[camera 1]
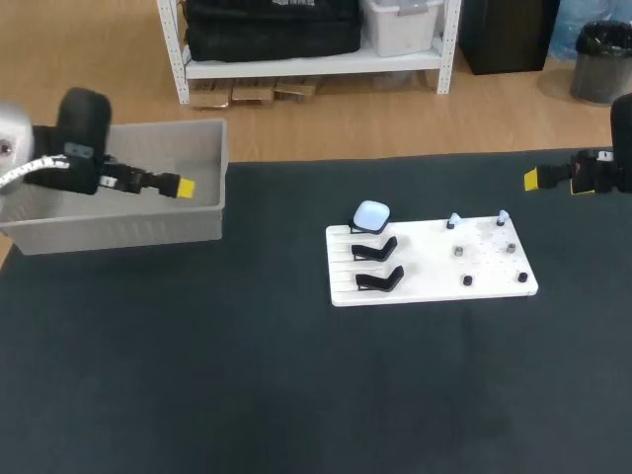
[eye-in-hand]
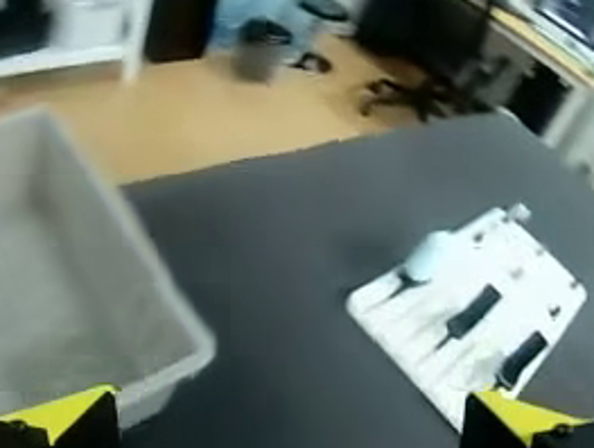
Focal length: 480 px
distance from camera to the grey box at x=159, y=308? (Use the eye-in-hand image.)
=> About 0.25m from the camera.
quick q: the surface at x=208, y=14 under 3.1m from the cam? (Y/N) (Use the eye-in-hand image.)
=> Y
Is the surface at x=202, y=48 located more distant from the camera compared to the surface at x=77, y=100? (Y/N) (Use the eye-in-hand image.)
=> Y
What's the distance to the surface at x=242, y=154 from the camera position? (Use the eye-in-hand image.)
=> 1.73m, roughly.
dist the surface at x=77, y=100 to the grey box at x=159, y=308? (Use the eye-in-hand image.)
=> Just about 1.71m.
